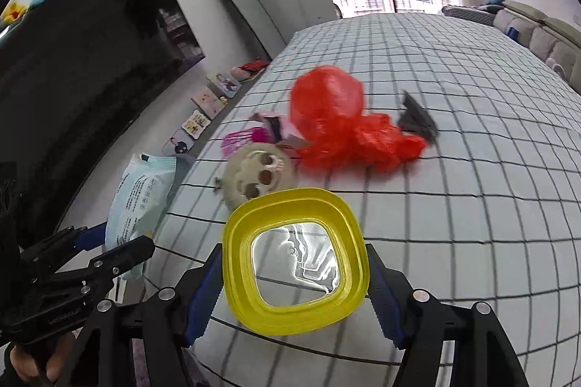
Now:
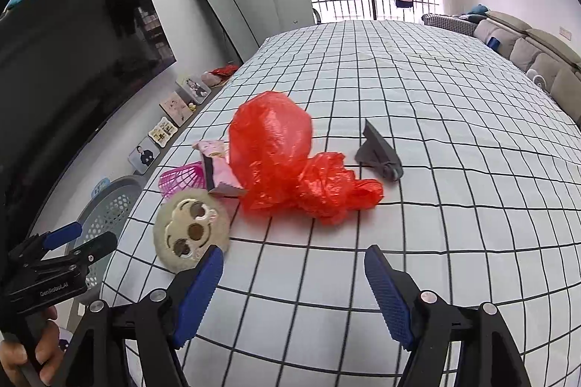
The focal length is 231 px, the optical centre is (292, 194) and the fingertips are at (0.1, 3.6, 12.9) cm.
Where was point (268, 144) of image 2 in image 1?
[332, 100]
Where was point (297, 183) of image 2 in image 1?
[356, 134]
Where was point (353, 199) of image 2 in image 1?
[402, 148]
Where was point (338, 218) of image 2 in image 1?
[391, 165]
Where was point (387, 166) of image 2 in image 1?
[425, 127]
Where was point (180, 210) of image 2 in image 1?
[250, 159]
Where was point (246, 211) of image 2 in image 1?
[307, 164]
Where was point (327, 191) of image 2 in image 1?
[382, 140]
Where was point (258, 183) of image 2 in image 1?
[323, 134]
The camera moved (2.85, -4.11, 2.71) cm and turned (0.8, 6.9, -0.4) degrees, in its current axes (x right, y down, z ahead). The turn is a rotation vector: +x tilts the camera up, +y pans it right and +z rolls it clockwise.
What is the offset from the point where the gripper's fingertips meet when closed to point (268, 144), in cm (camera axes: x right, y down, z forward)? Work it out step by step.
Match in image 1: (332, 100)
Lens distortion: too large to triangulate
Depth ≈ 15.5 cm
Right of the camera = (x - centre x) × depth / focal length = (268 - 292) × 15.5 / 231 = -1.6 cm
Down from the camera = (y - centre y) × depth / focal length = (144 - 194) × 15.5 / 231 = -3.4 cm
From the fingertips = (right, down, depth) - fingertips = (-1.6, -3.4, 15.5) - (0.1, 3.6, 12.9) = (-1.7, -7.0, 2.6) cm
Would the fingertips close on that exact spot? no
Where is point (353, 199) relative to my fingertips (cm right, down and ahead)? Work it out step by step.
Match in image 1: (402, 148)
Lens distortion: too large to triangulate
Depth ≈ 16.6 cm
Right of the camera = (x - centre x) × depth / focal length = (353 - 292) × 16.6 / 231 = 4.4 cm
Down from the camera = (y - centre y) × depth / focal length = (199 - 194) × 16.6 / 231 = 0.4 cm
From the fingertips = (right, down, depth) - fingertips = (4.4, 0.4, 16.6) - (0.1, 3.6, 12.9) = (4.3, -3.2, 3.7) cm
Would the fingertips close on that exact spot? no
